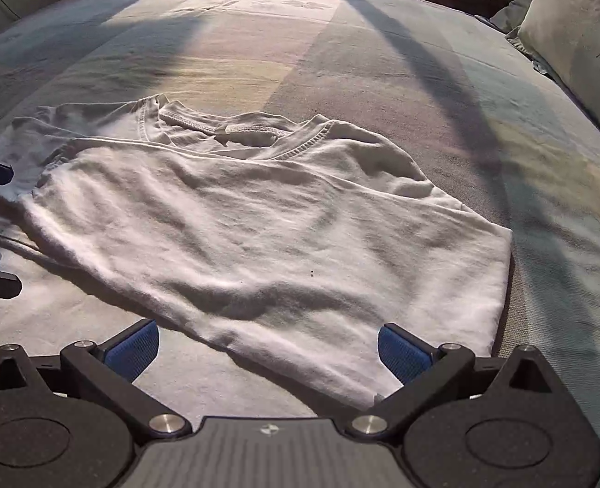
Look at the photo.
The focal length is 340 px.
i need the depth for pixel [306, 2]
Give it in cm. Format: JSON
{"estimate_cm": 66.8}

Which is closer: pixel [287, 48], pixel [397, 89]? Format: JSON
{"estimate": "pixel [397, 89]"}

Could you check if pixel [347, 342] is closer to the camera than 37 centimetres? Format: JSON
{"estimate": true}

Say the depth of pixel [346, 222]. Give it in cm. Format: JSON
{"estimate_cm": 22.5}

